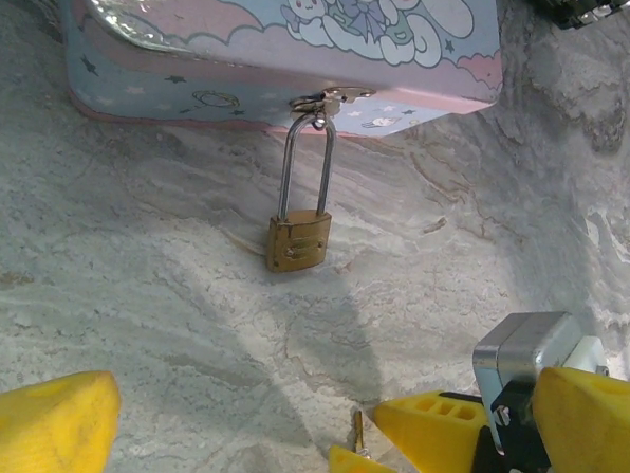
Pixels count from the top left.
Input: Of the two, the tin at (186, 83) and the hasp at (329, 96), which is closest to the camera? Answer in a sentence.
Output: Of the tin at (186, 83) and the hasp at (329, 96), the lower depth value goes to the tin.
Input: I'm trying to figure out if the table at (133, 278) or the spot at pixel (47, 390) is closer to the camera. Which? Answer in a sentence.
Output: In this photo, of the table at (133, 278) and the spot at pixel (47, 390), the one closer to the camera is the spot at pixel (47, 390).
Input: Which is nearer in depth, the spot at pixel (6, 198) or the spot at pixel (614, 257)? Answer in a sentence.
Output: In this photo, of the spot at pixel (6, 198) and the spot at pixel (614, 257), the one closer to the camera is the spot at pixel (6, 198).
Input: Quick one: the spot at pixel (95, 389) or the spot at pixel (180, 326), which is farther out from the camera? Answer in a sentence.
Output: Between the spot at pixel (180, 326) and the spot at pixel (95, 389), the more distant from the lens is the spot at pixel (180, 326).
